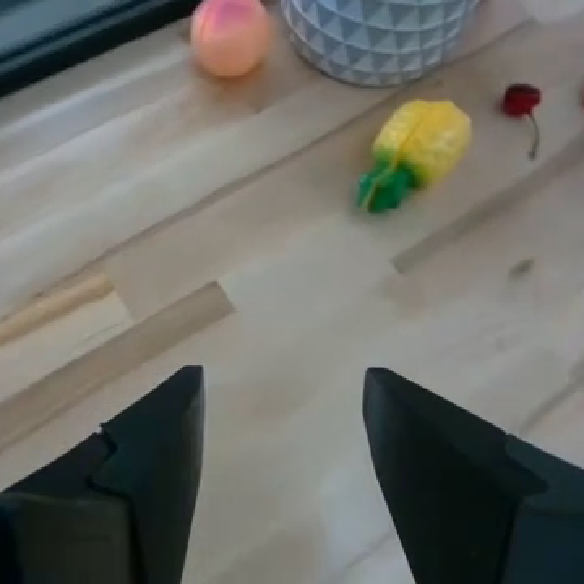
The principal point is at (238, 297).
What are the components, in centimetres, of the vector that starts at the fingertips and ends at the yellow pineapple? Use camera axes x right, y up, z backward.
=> 9.6, 10.9, -19.2
